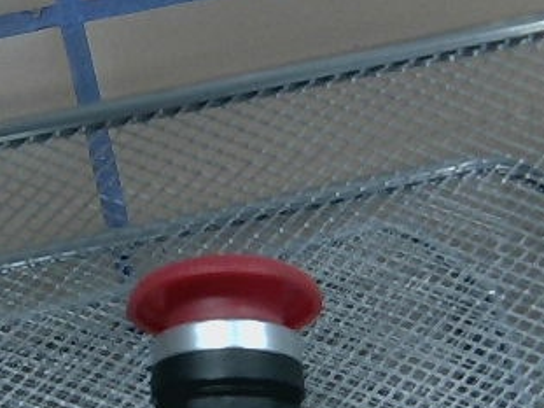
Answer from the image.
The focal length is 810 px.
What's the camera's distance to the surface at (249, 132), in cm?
35.3

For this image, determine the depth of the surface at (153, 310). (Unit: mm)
162

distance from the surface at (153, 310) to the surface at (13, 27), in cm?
22.3

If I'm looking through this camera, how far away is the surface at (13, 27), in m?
0.343

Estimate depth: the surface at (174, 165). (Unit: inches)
13.6

